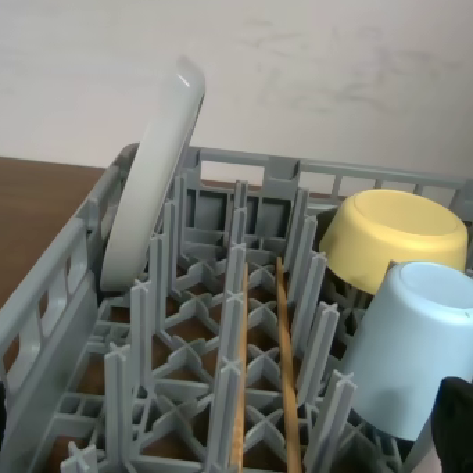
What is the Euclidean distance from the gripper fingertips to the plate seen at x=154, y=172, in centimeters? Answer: 18.3 cm
